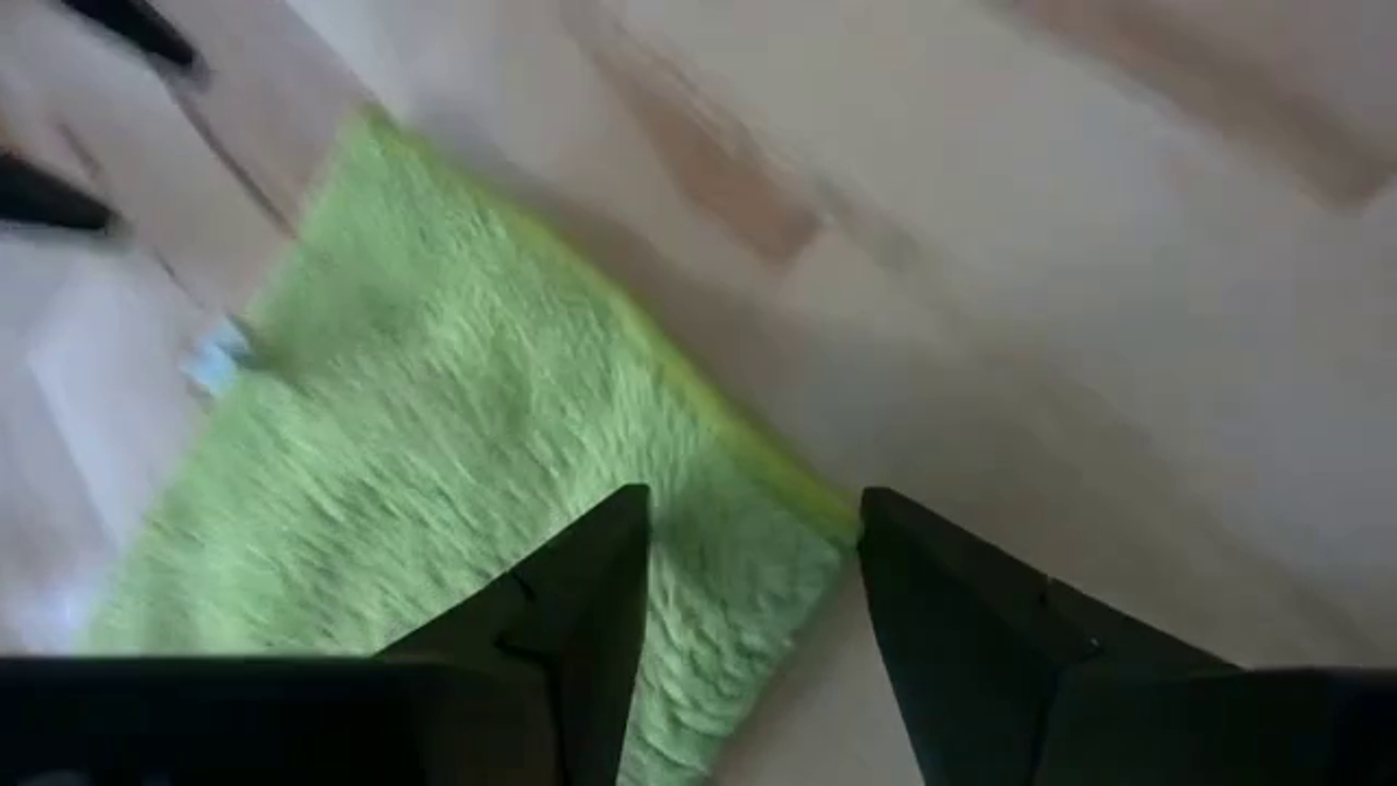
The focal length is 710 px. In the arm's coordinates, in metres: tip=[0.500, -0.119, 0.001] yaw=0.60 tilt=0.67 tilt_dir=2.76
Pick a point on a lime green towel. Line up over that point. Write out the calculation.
Lime green towel: pixel (472, 391)
Where the gripper would land: (769, 522)
Gap right in the image ≈ -0.053 m
Gap up in the image ≈ 0.023 m
Image right, in the arm's axes = (cos(yaw), sin(yaw)) = (cos(0.60), sin(0.60)) = (0.825, 0.565)
Image up, in the arm's axes = (-sin(yaw), cos(yaw)) = (-0.565, 0.825)
Move = gap right × image right + gap up × image up = -0.053 × (0.825, 0.565) + 0.023 × (-0.565, 0.825) = (-0.057, -0.011) m
Goal = tip + move = (0.500, -0.119) + (-0.057, -0.011) = (0.443, -0.130) m
Distance to move = √((-0.057)² + (-0.011)²) = 0.058 m
Lined up before the move (within 0.02 m)? 0.058 ≥ 0.02, so no
